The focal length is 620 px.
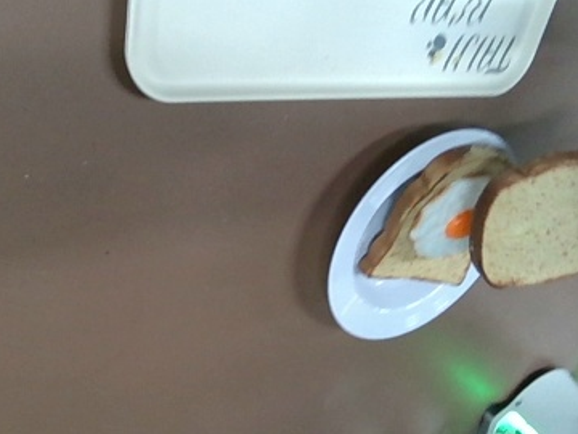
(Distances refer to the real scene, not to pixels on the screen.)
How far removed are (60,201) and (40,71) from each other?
3.51 inches

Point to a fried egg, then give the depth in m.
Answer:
(431, 219), 0.559 m

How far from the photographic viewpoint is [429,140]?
53.2 centimetres

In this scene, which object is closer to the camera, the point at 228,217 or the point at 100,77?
the point at 100,77

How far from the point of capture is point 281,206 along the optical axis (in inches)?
20.51

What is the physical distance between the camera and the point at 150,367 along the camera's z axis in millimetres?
524

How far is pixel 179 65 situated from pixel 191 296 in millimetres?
195

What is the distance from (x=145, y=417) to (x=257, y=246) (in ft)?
0.626

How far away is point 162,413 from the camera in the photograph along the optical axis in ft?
1.841

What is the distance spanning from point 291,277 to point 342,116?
15.1 cm

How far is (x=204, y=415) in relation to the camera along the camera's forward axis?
595 mm

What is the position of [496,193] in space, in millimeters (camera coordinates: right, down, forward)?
(168, -18, 540)

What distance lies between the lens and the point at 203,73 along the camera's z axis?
423mm

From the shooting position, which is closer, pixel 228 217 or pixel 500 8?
pixel 228 217

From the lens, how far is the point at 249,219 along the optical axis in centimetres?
50.8

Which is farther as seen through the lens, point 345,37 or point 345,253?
point 345,253

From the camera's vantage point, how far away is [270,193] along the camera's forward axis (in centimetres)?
50.8

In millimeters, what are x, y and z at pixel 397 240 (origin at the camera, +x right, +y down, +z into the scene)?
(92, 21, 559)
